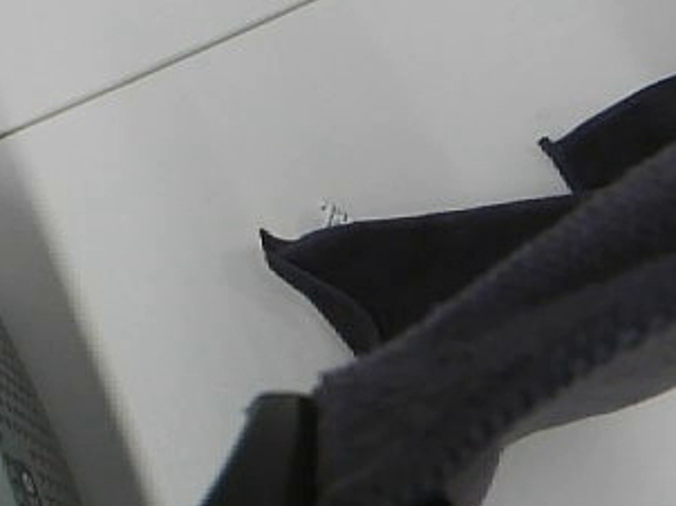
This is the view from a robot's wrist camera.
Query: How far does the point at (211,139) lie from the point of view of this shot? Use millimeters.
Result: 605 mm
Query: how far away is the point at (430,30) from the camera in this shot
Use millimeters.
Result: 619 mm
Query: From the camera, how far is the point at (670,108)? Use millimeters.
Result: 586 mm
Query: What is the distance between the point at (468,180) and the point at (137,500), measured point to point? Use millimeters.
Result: 232 mm
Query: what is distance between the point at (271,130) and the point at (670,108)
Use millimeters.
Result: 213 mm
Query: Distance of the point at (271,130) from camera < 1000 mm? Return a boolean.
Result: True
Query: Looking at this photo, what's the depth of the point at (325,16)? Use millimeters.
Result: 628 mm
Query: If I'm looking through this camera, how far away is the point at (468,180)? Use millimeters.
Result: 584 mm
